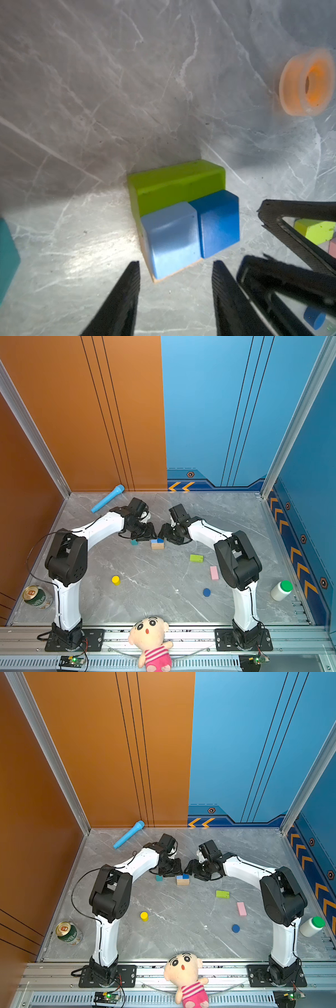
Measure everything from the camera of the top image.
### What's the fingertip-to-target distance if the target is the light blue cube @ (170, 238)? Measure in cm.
1.6 centimeters in a straight line.

